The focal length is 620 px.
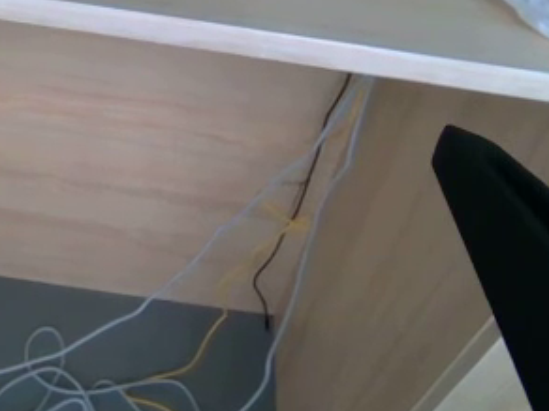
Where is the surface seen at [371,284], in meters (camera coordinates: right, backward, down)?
(0.120, -0.847, 0.102)

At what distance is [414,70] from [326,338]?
0.67 metres

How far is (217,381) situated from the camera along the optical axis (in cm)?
118.9

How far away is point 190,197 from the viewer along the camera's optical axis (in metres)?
1.07

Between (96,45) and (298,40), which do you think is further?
(96,45)

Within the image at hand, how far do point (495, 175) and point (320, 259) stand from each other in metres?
0.93

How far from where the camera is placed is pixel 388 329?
0.79m

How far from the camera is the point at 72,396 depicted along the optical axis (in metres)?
1.10

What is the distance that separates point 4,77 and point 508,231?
0.89 metres

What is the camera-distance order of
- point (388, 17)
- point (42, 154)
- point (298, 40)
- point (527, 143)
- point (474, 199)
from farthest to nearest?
point (42, 154), point (527, 143), point (388, 17), point (298, 40), point (474, 199)

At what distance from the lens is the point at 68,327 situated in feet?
3.84

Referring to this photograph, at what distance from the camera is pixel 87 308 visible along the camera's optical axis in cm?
120.6

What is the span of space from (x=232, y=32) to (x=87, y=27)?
83 millimetres

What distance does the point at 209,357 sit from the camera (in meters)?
1.21

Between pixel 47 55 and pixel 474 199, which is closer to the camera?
pixel 474 199

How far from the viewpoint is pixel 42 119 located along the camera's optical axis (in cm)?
92.7

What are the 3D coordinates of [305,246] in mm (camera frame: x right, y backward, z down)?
(50, -1121, 73)

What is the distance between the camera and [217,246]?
45.54 inches

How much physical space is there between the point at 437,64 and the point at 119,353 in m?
0.95

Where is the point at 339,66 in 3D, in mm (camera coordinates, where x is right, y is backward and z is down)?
(37, -370, -80)

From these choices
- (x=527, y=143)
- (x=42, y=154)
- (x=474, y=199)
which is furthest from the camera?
(x=42, y=154)

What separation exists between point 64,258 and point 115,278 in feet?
0.37

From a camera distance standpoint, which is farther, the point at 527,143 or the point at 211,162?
the point at 211,162
